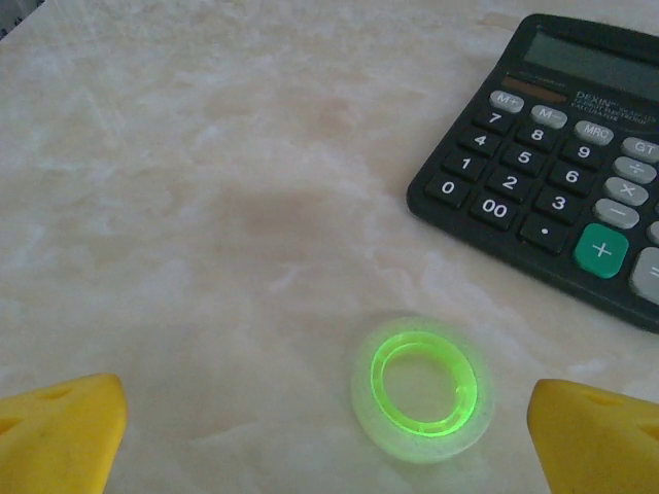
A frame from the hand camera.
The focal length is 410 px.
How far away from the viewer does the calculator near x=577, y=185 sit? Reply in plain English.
The camera sees the calculator near x=577, y=185 at a depth of 0.176 m.
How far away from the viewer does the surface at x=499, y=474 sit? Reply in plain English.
The camera sees the surface at x=499, y=474 at a depth of 0.127 m.
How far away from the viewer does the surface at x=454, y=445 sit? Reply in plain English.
The camera sees the surface at x=454, y=445 at a depth of 0.127 m.
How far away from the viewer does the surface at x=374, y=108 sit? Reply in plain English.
The camera sees the surface at x=374, y=108 at a depth of 0.242 m.
